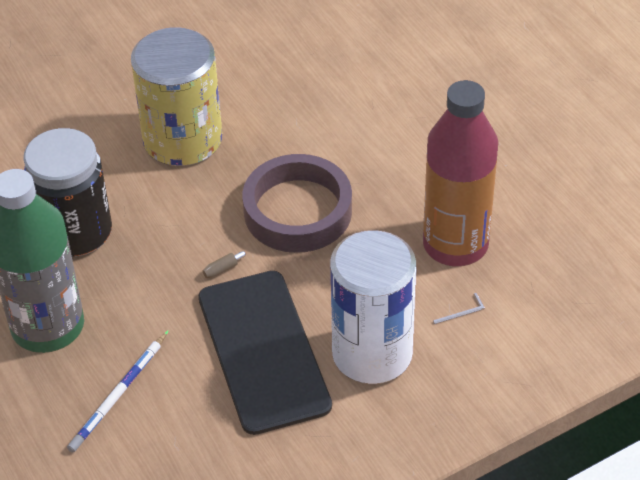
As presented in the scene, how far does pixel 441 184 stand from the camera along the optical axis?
1308mm

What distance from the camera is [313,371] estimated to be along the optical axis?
4.258 feet

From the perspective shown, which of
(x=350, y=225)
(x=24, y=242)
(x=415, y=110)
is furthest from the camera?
(x=415, y=110)

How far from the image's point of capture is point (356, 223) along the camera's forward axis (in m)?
1.413

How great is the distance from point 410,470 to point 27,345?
1.102 feet

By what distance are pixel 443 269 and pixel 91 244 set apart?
30.6 cm

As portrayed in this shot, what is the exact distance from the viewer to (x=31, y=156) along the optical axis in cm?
133.2

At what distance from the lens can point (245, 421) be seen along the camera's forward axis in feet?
4.157

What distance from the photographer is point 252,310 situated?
134.0 centimetres

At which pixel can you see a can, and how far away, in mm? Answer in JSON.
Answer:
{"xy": [372, 306], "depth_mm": 1217}

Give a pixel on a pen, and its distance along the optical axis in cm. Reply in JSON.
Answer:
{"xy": [115, 394], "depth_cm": 128.8}

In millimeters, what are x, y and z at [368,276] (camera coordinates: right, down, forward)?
(37, 28, 1215)

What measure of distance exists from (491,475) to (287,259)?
0.896 meters

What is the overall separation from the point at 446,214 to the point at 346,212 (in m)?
0.103

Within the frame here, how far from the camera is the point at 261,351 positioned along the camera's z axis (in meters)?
1.312

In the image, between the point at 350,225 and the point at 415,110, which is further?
the point at 415,110

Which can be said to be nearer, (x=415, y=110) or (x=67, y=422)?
(x=67, y=422)

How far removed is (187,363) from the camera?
1.316m

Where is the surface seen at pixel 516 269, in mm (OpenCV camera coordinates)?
(169, 25, 1375)
